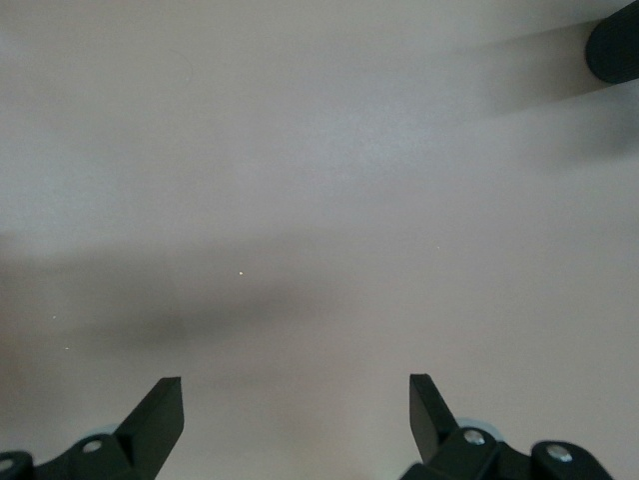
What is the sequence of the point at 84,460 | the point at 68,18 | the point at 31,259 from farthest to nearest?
the point at 31,259, the point at 68,18, the point at 84,460

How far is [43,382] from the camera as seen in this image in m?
0.638

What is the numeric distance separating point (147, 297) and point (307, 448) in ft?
1.206

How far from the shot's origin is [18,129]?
575 millimetres

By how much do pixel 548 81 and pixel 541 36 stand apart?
6.3cm

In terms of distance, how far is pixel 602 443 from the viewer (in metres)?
0.650

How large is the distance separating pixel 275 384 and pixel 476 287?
0.362 meters

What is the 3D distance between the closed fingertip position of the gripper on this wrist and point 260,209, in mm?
450

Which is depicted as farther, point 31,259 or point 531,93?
point 31,259

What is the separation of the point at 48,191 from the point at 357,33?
1.717 ft

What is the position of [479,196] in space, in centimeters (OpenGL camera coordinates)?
(24.0, 6.9, -58.7)

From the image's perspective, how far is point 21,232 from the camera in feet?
1.965

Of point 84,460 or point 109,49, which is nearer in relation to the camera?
point 84,460

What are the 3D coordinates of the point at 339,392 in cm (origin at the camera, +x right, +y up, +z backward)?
(3.0, -25.0, -63.8)

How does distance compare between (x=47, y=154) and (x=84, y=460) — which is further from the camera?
(x=47, y=154)

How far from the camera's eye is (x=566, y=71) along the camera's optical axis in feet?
1.828

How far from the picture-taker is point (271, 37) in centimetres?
55.3

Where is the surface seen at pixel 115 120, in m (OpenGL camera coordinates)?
(-0.309, 0.181, -0.572)

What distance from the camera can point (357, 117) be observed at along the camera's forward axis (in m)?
0.570

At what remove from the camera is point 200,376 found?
635 millimetres

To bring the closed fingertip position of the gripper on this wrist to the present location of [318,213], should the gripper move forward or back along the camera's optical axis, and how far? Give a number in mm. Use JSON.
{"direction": "forward", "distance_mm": 428}

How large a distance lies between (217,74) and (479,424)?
2.287 ft

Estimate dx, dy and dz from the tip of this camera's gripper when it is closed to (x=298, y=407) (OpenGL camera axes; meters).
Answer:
(-0.029, -0.217, -0.479)

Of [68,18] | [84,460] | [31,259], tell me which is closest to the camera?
[84,460]

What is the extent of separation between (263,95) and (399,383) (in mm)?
502

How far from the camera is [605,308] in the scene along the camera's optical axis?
24.13 inches

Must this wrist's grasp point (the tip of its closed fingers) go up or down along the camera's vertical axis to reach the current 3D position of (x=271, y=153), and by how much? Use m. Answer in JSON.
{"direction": "up", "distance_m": 0.191}
